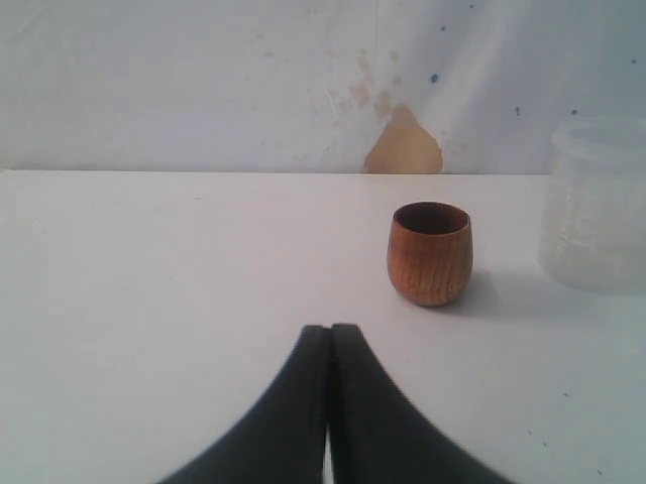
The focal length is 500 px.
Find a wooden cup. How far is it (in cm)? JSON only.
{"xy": [429, 244], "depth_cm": 41.0}
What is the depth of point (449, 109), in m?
0.680
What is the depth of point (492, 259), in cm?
52.0
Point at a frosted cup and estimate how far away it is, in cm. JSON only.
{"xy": [593, 231], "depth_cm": 44.3}
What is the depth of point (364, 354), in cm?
9.8
